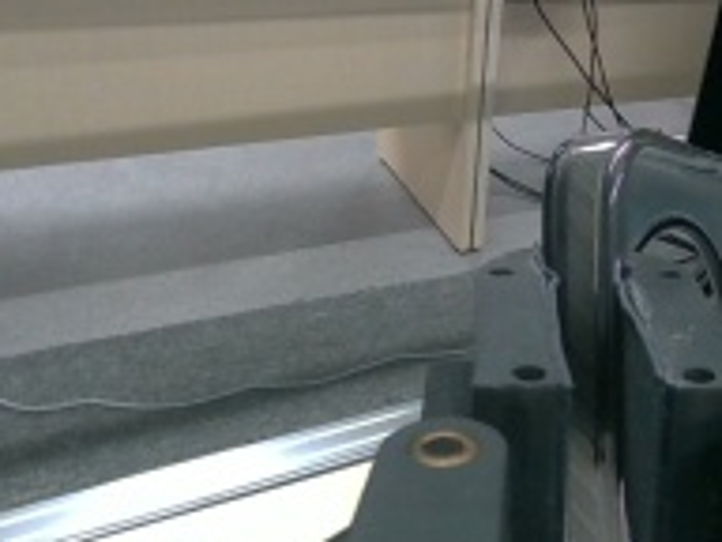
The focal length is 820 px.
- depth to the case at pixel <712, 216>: 0.13 m
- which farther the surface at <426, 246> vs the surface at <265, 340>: the surface at <426, 246>
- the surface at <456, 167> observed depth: 1.78 m
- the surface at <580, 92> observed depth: 1.69 m
